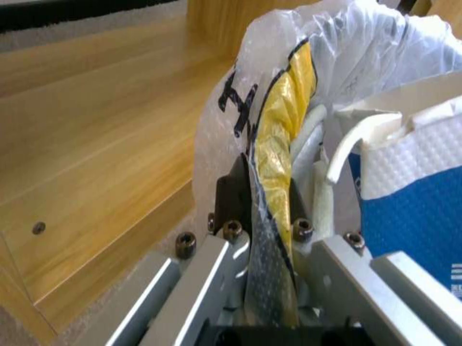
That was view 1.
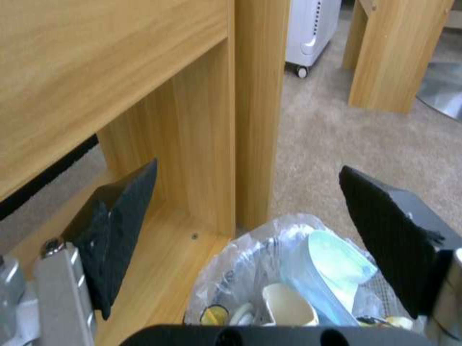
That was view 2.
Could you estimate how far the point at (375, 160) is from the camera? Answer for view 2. Roughly 82.8 centimeters.
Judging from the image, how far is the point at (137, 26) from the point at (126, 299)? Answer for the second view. My estimate is 36.3 centimeters.
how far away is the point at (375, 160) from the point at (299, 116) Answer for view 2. approx 33.9 centimeters
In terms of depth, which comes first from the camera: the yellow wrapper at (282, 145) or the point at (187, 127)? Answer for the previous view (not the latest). The yellow wrapper at (282, 145) is closer to the camera.
